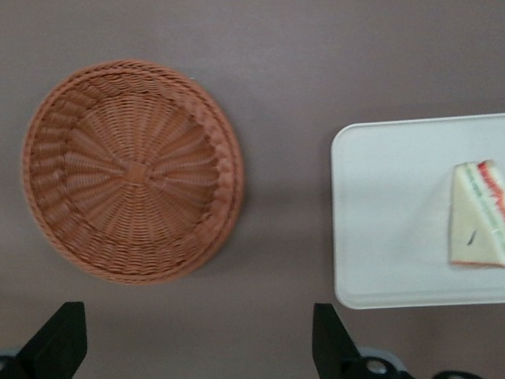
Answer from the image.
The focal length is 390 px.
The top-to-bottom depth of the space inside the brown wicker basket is 0.044m.
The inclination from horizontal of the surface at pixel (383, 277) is 0°.
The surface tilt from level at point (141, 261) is 53°.
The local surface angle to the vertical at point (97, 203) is 89°.
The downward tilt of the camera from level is 79°.
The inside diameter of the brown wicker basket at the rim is 0.274m.
